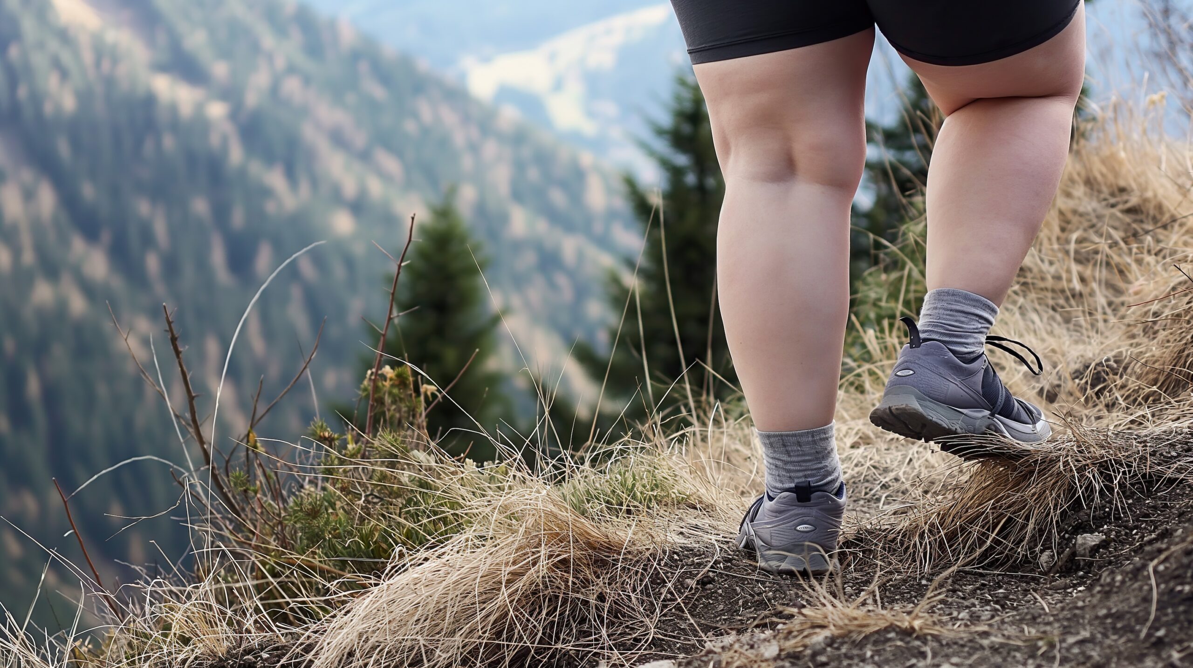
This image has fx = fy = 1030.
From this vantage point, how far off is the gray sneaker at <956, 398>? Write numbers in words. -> One hundred fourteen centimetres
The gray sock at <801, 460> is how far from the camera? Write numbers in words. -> One hundred eighteen centimetres
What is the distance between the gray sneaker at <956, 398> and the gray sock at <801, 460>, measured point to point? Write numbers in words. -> Eighteen centimetres
